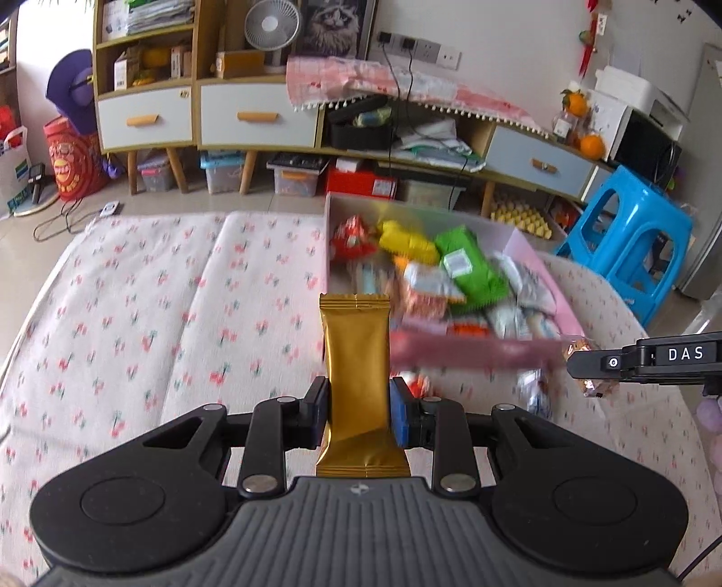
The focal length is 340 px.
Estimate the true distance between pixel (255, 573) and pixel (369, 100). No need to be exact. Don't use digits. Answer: one hundred two centimetres
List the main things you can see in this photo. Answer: I can see a gripper, a gold packet, a box of wrapped snacks, a patterned tablecloth, a blue stool, a fan and cabinets with drawers.
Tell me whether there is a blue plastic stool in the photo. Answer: Yes, there is a blue plastic stool on the right.
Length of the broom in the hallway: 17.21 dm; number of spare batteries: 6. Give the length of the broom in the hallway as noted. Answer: 17.21 dm
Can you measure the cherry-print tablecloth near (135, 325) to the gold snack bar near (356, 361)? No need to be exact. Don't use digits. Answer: twenty-two centimetres
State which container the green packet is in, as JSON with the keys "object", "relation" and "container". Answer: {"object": "green packet", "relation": "in", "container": "pink box"}
